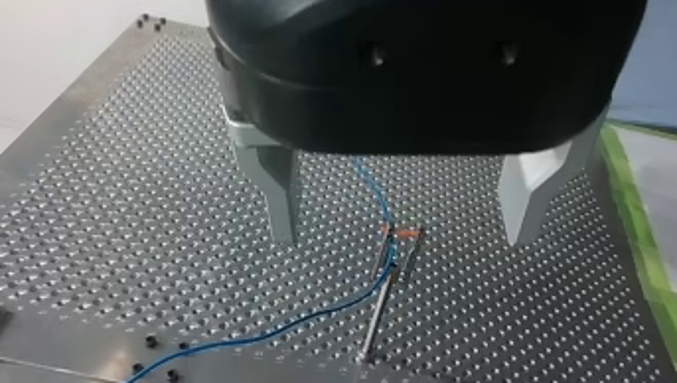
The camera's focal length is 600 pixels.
1. I'd like the distance from the camera to point (275,354). Use metres.
0.562
2. I'd like the distance from the camera to point (387,364). Use metres.
0.575
3. I'd like the distance from the camera to point (516,318). Use metres.
0.650
4. I'd like the distance from the camera to point (583,287). Use metres.
0.710
5. I'd like the distance from the camera to point (26,91). Use metres.
1.756
6. I'd like the distance from the camera to point (599,214). Use metres.
0.837
